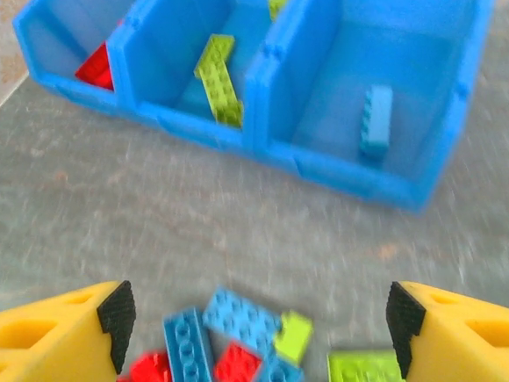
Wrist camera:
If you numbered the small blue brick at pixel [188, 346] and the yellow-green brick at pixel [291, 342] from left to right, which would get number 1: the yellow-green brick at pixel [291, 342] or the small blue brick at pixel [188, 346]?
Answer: The small blue brick
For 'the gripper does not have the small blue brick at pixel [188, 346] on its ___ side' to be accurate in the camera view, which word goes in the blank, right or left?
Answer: Right
